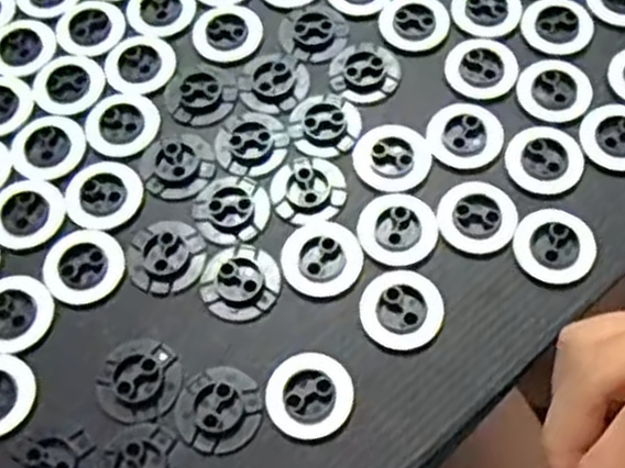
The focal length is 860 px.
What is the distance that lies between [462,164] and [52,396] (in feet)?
0.54

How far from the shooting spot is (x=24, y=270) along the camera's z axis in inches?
12.12

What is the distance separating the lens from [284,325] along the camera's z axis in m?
0.29

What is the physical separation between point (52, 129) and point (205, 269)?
8.6 cm

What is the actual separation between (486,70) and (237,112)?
99mm

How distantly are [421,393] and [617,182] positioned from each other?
0.11 metres

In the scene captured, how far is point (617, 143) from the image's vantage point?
0.32m

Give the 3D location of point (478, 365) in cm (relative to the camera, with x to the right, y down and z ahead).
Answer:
(5.6, 4.4, 28.7)

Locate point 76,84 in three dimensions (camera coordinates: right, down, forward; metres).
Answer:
(-0.093, -0.059, 0.341)

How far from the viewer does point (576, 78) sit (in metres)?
0.33

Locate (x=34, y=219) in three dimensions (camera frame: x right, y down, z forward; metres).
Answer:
(-0.101, -0.005, 0.316)

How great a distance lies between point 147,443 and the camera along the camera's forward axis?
0.911 feet

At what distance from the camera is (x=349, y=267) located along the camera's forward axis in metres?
0.30

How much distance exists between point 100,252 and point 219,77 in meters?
0.08

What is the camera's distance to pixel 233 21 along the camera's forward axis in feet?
1.15

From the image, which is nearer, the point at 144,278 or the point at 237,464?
the point at 237,464

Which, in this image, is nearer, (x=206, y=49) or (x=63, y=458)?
(x=63, y=458)

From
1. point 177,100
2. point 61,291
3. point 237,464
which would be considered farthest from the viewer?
point 177,100

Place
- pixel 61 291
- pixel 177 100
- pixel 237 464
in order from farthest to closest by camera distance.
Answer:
pixel 177 100
pixel 61 291
pixel 237 464

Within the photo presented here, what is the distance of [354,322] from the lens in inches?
11.54

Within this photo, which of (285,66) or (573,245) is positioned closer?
(573,245)

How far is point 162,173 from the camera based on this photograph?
0.32 metres

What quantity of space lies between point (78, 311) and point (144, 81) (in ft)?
0.32
